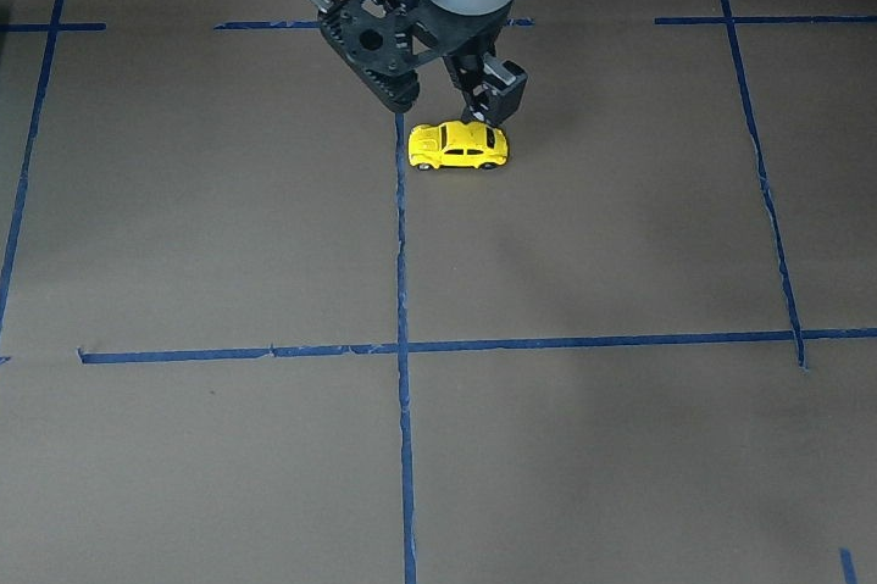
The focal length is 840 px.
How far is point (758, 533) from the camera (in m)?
0.776
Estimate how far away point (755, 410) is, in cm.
81.9
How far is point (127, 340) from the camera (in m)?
0.822
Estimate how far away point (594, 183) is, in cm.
91.9
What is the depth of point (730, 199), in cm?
91.9
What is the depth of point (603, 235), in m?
0.891
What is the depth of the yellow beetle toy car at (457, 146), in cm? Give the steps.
Edge pixels: (407, 147), (507, 144)
True span ≈ 10.8 cm
Apparent span = √((507 - 407)² + (147 - 144)²) = 100 px
Distance from the camera = focal length × true span / apparent span = 840 × 10.8 / 100 = 90.7 cm
